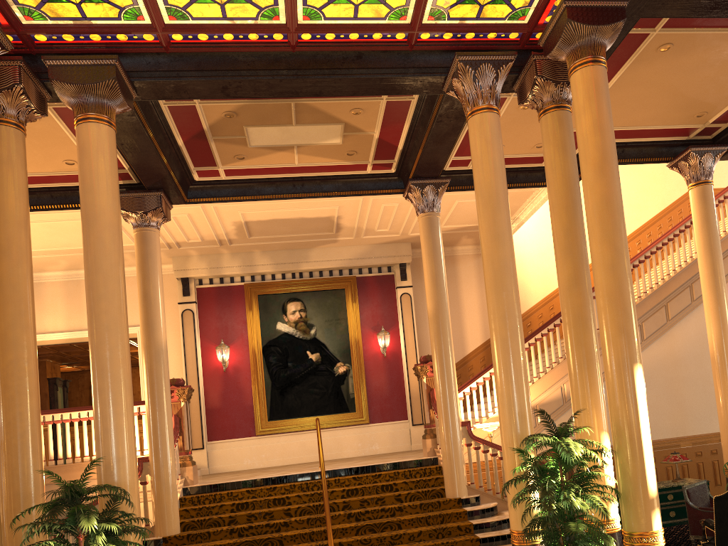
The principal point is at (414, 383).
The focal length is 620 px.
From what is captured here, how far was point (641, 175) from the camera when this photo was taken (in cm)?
1609

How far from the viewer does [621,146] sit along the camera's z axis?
982 cm

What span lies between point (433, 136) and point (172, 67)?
3340 mm

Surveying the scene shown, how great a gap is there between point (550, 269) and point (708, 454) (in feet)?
20.0

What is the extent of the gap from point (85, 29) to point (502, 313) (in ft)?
15.9

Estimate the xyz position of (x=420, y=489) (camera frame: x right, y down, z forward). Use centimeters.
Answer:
(15, 168, 976)

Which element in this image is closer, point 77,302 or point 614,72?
point 614,72

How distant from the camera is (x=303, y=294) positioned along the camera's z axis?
1419 cm

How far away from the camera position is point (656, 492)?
5657 millimetres

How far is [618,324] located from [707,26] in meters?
3.93

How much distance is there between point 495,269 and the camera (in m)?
6.46

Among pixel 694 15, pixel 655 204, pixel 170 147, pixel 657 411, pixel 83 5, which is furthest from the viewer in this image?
pixel 655 204

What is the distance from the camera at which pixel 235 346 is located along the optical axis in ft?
45.5

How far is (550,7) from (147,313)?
6460 mm

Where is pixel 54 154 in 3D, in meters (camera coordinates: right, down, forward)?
(-4.80, -3.04, 8.21)

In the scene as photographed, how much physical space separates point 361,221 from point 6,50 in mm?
7503

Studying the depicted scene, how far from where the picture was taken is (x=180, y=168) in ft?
29.0

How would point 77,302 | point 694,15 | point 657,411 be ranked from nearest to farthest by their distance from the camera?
1. point 694,15
2. point 657,411
3. point 77,302

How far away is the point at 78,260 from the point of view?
42.6 feet

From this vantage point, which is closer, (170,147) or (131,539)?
(131,539)

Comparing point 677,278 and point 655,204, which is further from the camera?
point 655,204

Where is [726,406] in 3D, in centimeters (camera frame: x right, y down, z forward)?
(480, 35, 943)

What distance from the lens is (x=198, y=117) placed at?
7.69 m
